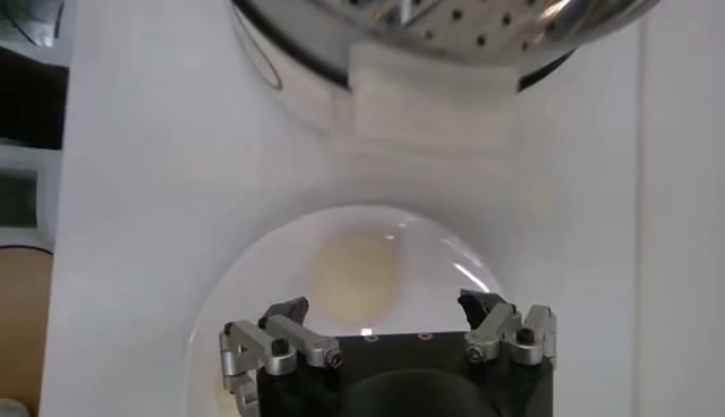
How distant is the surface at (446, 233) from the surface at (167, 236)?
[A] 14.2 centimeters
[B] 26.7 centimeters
[B]
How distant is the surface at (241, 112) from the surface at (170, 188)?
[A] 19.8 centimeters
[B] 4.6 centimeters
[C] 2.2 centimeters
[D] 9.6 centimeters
[D]
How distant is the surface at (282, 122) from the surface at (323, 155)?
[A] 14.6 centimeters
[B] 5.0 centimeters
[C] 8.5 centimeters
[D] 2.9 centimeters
[B]
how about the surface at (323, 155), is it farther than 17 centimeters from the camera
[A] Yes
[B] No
[A]
